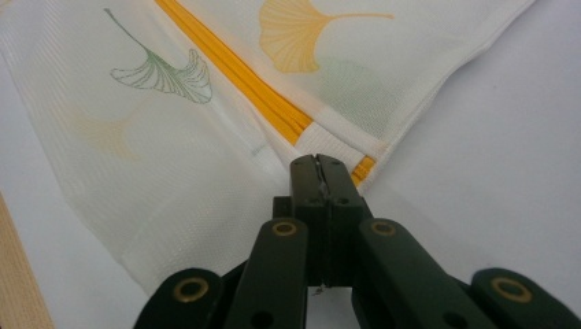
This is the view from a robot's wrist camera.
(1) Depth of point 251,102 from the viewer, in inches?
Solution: Looks like 4.4 inches.
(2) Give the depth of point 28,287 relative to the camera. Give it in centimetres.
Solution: It's roughly 10.8 centimetres from the lens.
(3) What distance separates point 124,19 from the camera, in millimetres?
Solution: Estimated at 164 millimetres.
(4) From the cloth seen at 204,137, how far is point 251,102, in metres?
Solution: Roughly 0.022 metres.
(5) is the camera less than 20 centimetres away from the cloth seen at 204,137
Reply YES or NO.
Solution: YES
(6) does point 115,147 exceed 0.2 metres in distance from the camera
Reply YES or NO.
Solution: NO
